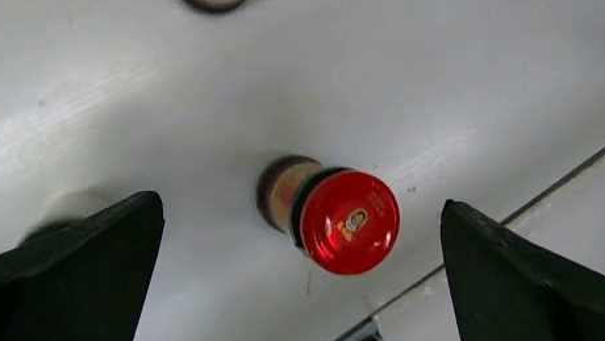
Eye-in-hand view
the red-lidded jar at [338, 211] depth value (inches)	12.7
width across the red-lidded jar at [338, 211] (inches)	2.4
